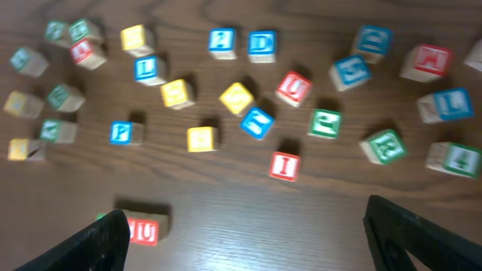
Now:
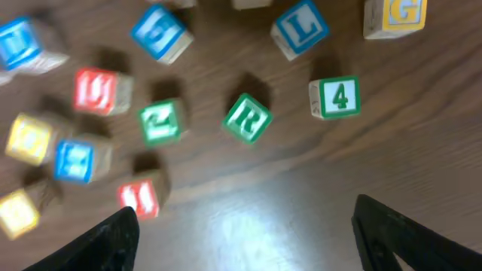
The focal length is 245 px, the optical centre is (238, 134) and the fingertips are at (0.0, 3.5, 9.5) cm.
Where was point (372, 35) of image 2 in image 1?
out of view
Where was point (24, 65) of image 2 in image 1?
[256, 55]
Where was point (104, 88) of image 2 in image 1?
[299, 88]
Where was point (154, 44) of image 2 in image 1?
[345, 75]
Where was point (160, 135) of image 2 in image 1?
[323, 130]
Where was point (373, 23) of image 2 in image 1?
out of view
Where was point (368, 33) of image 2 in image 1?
out of view
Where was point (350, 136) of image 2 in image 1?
[453, 195]
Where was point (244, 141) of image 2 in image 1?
[376, 159]
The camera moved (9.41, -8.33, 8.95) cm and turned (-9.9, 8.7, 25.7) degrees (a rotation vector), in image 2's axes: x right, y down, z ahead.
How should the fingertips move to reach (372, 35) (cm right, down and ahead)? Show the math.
Same point in image 1: out of view, so can't triangulate
Depth by eye ≈ 19.1 cm
Right of the camera = (x − centre x) × depth / focal length = (372 − 238) × 19.1 / 245 = 10.4 cm
Down from the camera = (y − centre y) × depth / focal length = (35 − 134) × 19.1 / 245 = -7.7 cm
Offset = (right, down, depth) − fingertips = (10.4, -7.7, 19.1) − (0.0, 3.5, 9.5) = (10.4, -11.2, 9.6) cm
Would closing now pinch that exact spot? no
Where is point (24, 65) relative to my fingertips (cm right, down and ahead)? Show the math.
Same point in image 1: (256, 55)
Lens distortion: small
Without the rotation = (256, 55) rotated by (9.9, -8.7, -25.7) degrees = (171, 14)
Disparity in x = 171 − 24 = 147 px
Pixels from centre = 171 − 238 = -67 px
Depth = (focal length × move right − pixels from centre × move ahead) / disparity = (245 × 9.41 − (-67) × 8.95) / 147 = (2305.45 − (-599.65)) / 147 = 2905.1 / 147 = 19.8 cm
Right of the camera ≈ -17.5 cm
Down from the camera ≈ -5.6 cm
Offset = (right, down, depth) − fingertips = (-17.5, -5.6, 19.8) − (0.0, 3.5, 9.5) = (-17.5, -9.1, 10.3) cm
Would closing now pinch that exact spot? no
